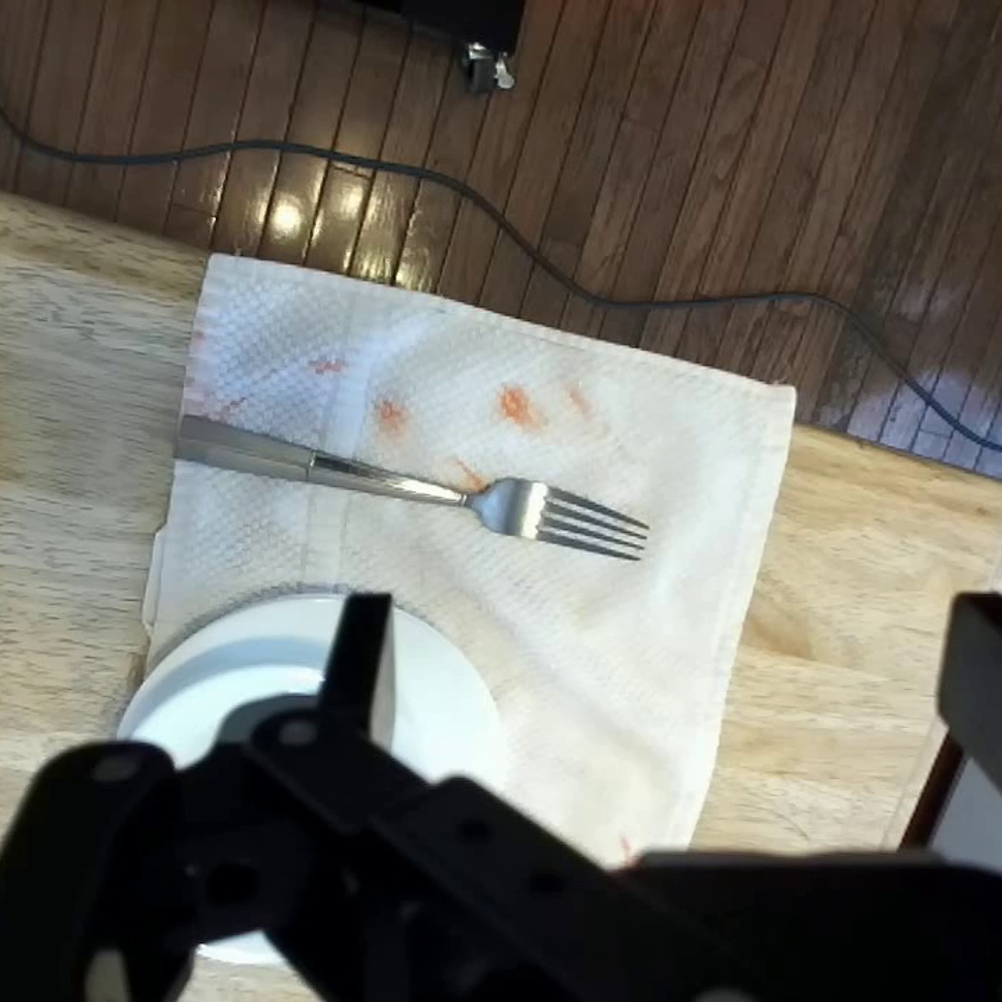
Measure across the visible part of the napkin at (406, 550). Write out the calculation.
Physical size ≈ 27.3 cm
Endpoints: (173, 491), (738, 636)
Apparent size = sqrt((738 - 173)^2 + (636 - 491)^2) = 583 px
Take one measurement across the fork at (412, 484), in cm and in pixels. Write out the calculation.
Physical size ≈ 21.0 cm
Endpoints: (178, 434), (646, 534)
Apparent size = sqrt((646 - 178)^2 + (534 - 434)^2) = 479 px
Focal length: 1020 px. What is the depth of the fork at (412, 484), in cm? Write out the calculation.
Distance = focal length * physical size / apparent size = 1020 * 21.0 / 479 = 44.7 cm
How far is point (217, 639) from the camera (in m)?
0.424
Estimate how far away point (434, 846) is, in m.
0.089
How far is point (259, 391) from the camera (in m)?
0.424
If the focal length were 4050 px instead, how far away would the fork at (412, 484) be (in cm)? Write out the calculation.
Distance = focal length * physical size / apparent size = 4050 * 21.0 / 479 = 177.6 cm
